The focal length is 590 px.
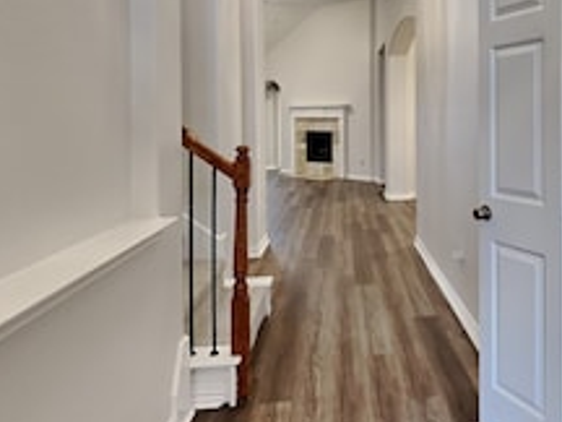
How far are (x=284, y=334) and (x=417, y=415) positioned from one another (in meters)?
1.26

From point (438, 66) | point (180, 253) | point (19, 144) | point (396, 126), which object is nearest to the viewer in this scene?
point (19, 144)

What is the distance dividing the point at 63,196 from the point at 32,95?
31 cm

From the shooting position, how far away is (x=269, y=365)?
3362mm

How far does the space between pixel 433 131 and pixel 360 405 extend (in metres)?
2.71

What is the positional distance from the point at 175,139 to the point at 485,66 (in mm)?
1331

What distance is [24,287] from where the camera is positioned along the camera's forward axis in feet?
4.81

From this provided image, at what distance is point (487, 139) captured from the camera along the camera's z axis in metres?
2.34

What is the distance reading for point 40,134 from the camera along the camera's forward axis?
160cm

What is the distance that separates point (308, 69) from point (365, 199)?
398 cm

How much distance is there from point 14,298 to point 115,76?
897 mm

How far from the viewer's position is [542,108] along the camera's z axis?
1927 millimetres

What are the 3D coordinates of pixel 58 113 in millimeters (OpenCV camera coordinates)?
(-539, -270, 1682)

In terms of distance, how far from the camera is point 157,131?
2.33 meters

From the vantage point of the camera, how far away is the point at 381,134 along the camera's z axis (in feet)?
34.8

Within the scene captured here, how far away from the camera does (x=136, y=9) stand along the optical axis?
84.7 inches

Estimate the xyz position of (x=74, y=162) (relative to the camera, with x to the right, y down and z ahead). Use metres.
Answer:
(-0.53, -0.15, 1.80)

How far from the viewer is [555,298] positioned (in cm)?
196

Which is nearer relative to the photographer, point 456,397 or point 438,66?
point 456,397

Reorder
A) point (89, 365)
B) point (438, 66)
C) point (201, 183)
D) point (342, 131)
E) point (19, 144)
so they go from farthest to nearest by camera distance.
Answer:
point (342, 131)
point (438, 66)
point (201, 183)
point (89, 365)
point (19, 144)

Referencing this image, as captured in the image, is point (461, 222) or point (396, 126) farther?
point (396, 126)

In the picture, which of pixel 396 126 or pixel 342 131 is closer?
pixel 396 126

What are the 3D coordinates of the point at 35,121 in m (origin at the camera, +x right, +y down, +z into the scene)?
(-0.55, -0.23, 1.57)
